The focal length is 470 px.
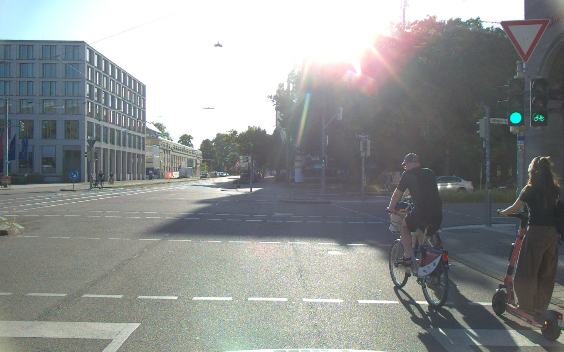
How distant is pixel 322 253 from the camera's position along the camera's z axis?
972 cm

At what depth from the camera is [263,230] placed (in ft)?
44.2

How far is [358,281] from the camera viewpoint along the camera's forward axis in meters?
7.20

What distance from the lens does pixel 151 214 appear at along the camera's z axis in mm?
17252

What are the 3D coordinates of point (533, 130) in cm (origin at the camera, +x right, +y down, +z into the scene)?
(728, -118, 1400)

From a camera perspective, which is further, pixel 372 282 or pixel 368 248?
pixel 368 248

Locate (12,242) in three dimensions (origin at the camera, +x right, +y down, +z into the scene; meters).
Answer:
(-5.86, 1.41, 10.13)

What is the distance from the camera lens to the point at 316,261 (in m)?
8.77

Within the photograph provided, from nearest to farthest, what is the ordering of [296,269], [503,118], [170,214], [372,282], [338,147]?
1. [372,282]
2. [296,269]
3. [503,118]
4. [170,214]
5. [338,147]

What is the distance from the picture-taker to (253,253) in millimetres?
9489

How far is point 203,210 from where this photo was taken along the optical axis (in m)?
19.6

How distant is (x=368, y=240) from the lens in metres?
11.7

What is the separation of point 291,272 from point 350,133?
36297mm

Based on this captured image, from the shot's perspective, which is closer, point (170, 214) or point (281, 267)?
point (281, 267)

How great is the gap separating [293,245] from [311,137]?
122 feet

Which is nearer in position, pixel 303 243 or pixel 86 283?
pixel 86 283

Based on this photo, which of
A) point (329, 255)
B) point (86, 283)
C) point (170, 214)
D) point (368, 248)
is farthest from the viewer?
point (170, 214)

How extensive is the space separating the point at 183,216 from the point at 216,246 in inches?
262

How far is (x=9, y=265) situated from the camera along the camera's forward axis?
7.71 m

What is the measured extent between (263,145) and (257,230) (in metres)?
62.2

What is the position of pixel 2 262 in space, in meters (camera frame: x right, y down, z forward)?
(-4.82, 1.45, 8.05)

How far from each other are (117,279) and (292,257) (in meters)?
3.36

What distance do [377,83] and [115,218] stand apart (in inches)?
1224
